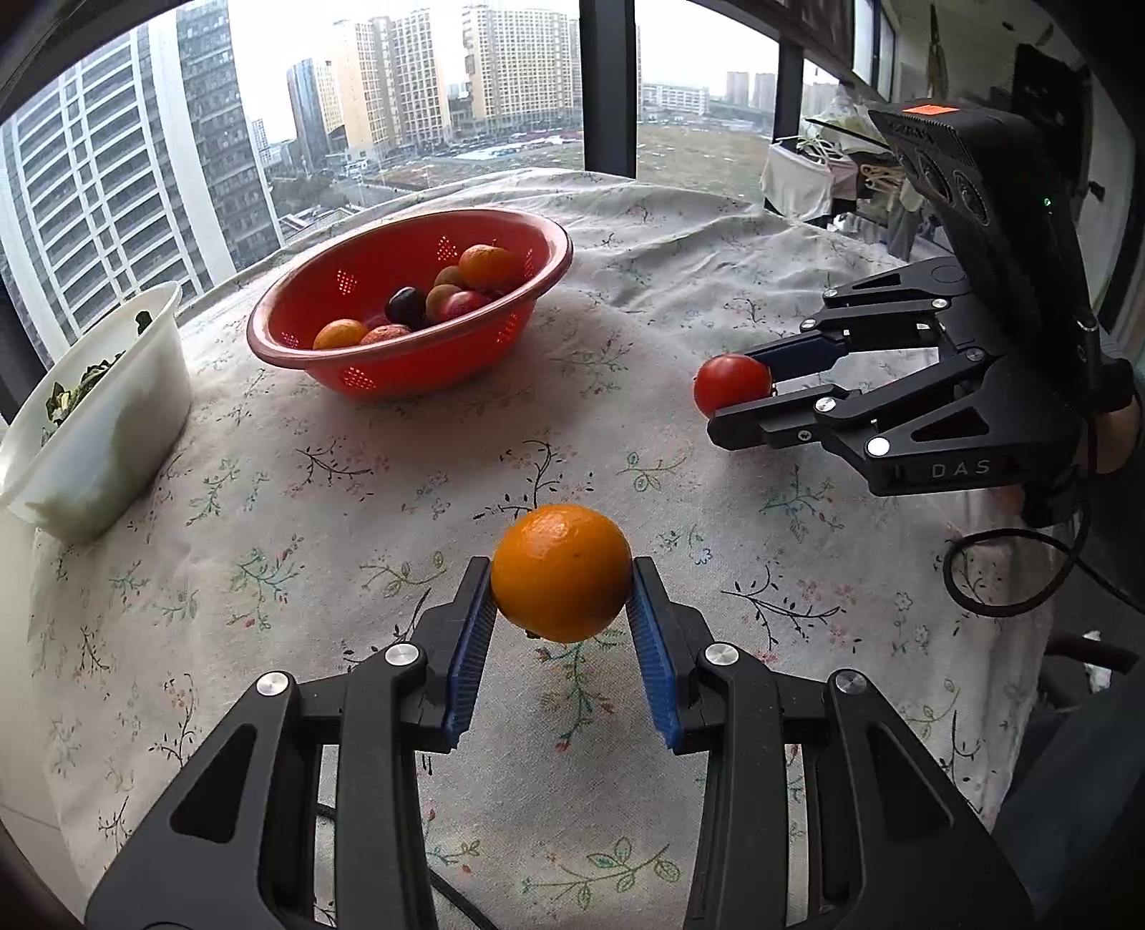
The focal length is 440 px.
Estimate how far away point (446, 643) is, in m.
0.084
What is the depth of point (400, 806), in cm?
4.4
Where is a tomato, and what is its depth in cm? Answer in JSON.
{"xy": [725, 379], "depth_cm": 18.8}
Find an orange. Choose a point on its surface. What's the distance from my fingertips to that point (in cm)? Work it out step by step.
Where the fingertips would meet: at (558, 575), depth ≈ 13.1 cm
Orange: at (562, 563), depth ≈ 10.9 cm
Forward = object depth - fingertip depth = 10.9 - 13.1 = -2.2 cm
Right of the fingertips ≈ 0.1 cm
Down from the fingertips ≈ -0.9 cm
Distance = √(forward² + right² + down²) = √((-2.2)² + 0.1² + (-0.9)²) = 2.4 cm
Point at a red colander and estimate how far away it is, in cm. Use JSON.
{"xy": [351, 279], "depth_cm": 32.1}
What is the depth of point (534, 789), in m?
0.125
